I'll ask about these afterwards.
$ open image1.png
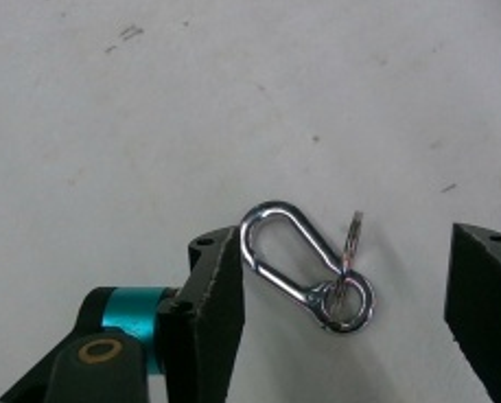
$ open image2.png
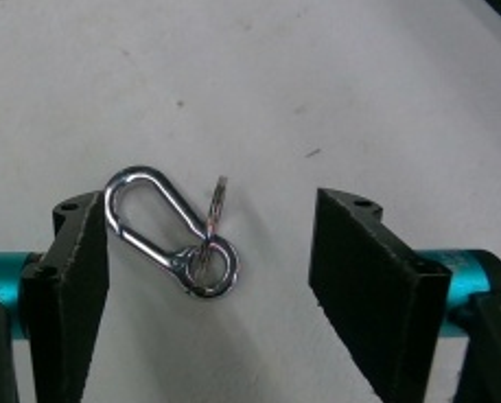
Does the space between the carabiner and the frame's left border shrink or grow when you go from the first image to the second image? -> shrink
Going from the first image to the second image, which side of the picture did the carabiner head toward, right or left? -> left
